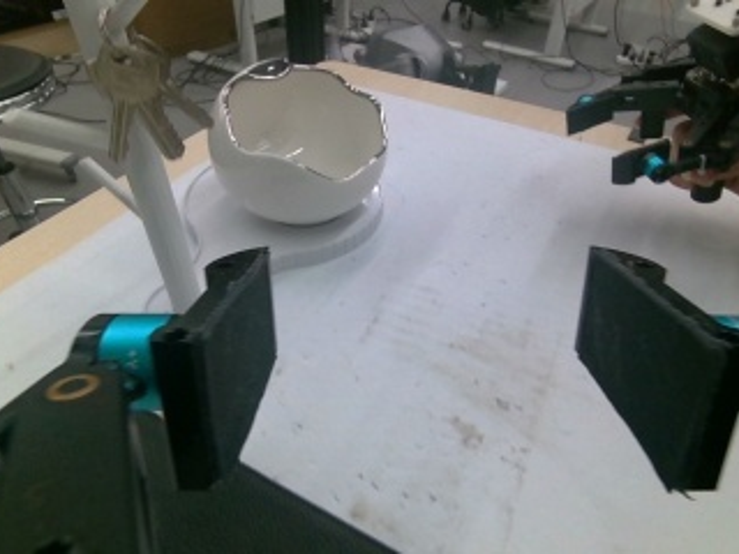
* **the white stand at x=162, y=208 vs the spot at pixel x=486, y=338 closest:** The white stand at x=162, y=208
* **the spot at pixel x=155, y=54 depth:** 0.221 meters
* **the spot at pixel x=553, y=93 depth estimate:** 2.293 meters
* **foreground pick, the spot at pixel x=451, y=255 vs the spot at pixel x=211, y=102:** The spot at pixel x=451, y=255
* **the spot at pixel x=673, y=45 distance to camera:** 2.800 meters
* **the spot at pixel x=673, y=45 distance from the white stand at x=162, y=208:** 3.391 meters
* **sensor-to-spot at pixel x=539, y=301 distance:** 0.366 meters
